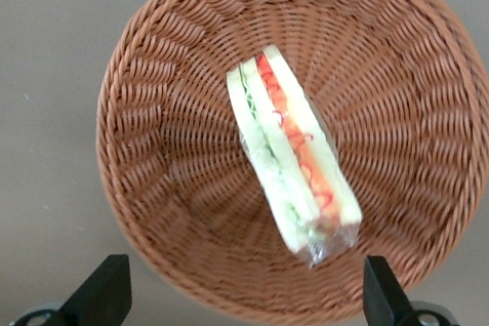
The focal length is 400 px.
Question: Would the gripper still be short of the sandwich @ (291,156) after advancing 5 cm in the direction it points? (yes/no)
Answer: yes

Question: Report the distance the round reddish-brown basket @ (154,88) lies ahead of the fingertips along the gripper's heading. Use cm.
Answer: 16.4

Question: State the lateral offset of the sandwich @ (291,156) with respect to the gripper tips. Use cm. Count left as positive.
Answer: -2.0

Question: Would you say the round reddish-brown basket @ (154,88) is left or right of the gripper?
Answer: left

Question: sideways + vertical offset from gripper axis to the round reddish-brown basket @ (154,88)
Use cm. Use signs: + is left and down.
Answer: [8.6, -6.2]

